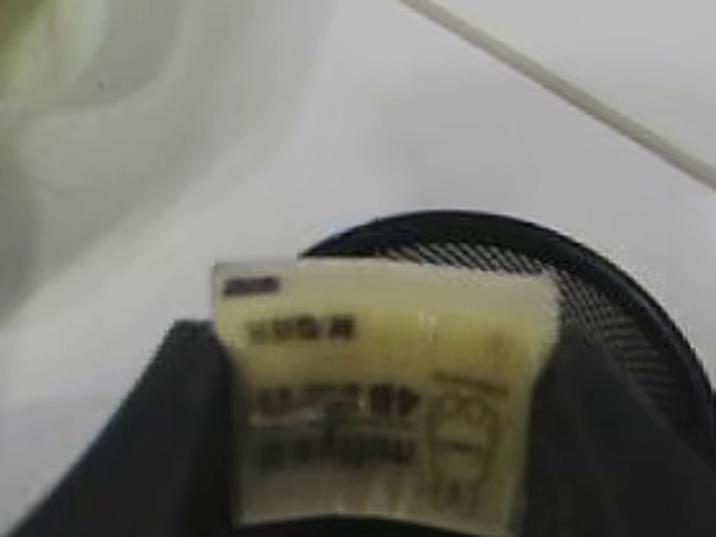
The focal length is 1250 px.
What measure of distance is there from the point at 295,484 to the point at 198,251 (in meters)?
0.22

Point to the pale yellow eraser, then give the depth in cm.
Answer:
(379, 397), 11.5 cm

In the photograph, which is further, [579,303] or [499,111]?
[499,111]

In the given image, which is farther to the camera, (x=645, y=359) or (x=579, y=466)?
(x=645, y=359)

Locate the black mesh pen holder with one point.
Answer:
(648,326)

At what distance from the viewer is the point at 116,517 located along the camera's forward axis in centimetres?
8.6

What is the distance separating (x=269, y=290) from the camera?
4.51 inches

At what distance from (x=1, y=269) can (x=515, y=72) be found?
0.15m

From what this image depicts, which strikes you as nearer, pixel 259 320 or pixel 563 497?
pixel 563 497

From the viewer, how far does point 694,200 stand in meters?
0.33

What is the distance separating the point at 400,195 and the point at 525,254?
128 millimetres

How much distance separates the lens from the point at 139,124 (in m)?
0.36

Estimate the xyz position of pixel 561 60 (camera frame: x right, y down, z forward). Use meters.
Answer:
(0.059, -0.060, 0.360)

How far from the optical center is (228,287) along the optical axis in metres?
0.12

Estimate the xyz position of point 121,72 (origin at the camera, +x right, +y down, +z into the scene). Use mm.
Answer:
(-70, -58, 370)

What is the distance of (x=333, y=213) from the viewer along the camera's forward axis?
340 millimetres

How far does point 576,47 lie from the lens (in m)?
0.36

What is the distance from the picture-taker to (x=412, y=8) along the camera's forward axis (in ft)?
1.23

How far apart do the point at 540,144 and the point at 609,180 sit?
0.071ft
